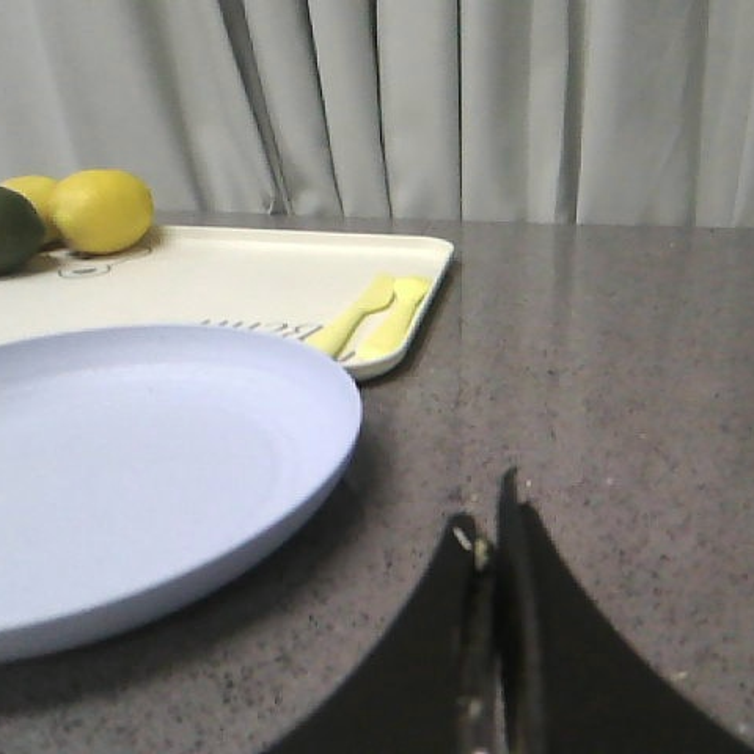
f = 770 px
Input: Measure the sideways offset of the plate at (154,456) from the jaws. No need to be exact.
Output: 6 in to the left
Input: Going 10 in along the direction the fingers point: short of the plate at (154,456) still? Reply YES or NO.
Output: NO
